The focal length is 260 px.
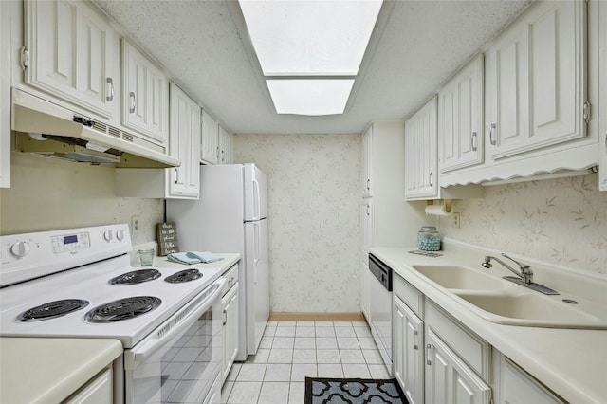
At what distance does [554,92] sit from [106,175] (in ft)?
7.64

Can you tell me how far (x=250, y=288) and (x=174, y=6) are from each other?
2.00 meters

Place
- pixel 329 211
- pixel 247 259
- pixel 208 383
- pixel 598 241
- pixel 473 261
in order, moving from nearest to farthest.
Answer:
pixel 598 241, pixel 208 383, pixel 473 261, pixel 247 259, pixel 329 211

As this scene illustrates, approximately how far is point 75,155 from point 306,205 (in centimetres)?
233

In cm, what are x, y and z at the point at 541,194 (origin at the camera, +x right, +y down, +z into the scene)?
(133, -4, 147)

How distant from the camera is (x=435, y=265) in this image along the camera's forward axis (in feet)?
6.26

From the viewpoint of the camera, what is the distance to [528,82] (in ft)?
3.82

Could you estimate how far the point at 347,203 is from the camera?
10.7 feet

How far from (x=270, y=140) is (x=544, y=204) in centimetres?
262

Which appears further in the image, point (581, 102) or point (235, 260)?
point (235, 260)

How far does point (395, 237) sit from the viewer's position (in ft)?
8.73

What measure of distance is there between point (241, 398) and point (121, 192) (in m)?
1.66

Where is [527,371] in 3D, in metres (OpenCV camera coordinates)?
(0.63, 0.48, 0.74)

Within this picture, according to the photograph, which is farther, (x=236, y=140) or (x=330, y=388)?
(x=236, y=140)

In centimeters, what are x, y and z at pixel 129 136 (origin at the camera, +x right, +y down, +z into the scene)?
(-86, -32, 129)

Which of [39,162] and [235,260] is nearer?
[39,162]

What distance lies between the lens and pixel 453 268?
188 centimetres

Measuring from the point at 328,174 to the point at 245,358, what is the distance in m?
2.12

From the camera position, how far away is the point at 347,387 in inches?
78.1

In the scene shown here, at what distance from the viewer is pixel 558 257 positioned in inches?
53.1

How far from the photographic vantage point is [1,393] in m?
0.58

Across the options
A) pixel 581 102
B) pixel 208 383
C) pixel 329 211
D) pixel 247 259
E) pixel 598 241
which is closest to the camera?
pixel 581 102

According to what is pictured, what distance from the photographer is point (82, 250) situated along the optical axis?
1366 millimetres
